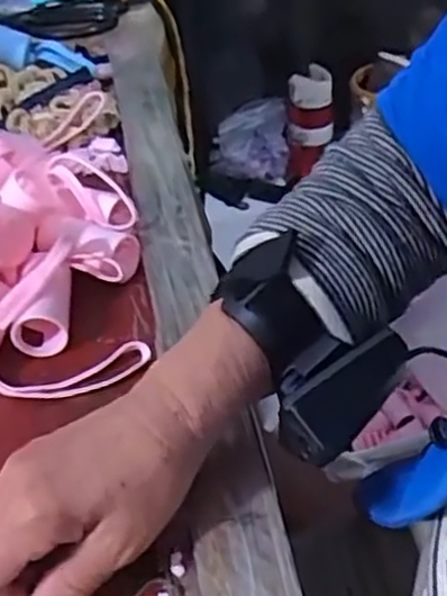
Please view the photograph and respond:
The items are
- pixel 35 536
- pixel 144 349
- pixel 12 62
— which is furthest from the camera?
pixel 12 62

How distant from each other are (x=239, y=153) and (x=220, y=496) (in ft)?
3.48

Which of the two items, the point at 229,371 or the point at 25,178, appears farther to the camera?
the point at 25,178

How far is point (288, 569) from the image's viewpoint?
29.9cm

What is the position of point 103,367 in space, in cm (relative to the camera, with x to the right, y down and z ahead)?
(-6.8, 3.9, 41.8)

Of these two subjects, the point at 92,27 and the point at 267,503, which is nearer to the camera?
the point at 267,503

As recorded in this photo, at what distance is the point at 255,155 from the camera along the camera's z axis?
135.3 centimetres

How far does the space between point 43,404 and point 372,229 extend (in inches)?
7.87

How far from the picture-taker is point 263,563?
30.2 cm

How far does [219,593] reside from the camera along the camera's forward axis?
292mm

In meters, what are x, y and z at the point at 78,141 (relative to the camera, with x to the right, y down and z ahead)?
(-0.117, -0.124, 0.616)

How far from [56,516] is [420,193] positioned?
0.21 metres

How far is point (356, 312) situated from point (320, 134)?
108.0 centimetres

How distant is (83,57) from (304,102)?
2.343 feet

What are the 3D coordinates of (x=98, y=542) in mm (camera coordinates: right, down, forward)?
(-50, 98, 289)

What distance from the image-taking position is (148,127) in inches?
23.04

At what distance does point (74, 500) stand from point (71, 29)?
512mm

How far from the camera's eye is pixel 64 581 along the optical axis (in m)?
0.29

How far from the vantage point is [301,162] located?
4.607ft

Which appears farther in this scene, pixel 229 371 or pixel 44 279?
pixel 44 279

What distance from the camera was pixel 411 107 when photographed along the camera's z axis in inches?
13.05

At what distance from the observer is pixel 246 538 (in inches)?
12.32

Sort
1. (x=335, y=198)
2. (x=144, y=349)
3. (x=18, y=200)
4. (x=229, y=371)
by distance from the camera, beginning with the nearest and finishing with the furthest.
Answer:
1. (x=229, y=371)
2. (x=335, y=198)
3. (x=144, y=349)
4. (x=18, y=200)
